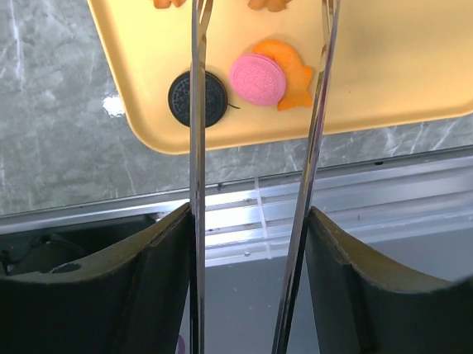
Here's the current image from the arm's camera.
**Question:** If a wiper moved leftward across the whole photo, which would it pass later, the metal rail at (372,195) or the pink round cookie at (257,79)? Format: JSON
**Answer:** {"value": "the pink round cookie"}

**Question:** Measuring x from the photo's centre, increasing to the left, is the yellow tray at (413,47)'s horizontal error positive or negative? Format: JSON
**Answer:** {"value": "negative"}

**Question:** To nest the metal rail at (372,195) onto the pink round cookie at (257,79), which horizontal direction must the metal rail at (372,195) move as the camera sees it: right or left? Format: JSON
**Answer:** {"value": "left"}

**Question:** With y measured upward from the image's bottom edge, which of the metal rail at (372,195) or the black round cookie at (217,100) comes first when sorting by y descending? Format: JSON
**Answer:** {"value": "the black round cookie"}

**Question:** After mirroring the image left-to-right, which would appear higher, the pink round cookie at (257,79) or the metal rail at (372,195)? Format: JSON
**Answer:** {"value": "the pink round cookie"}

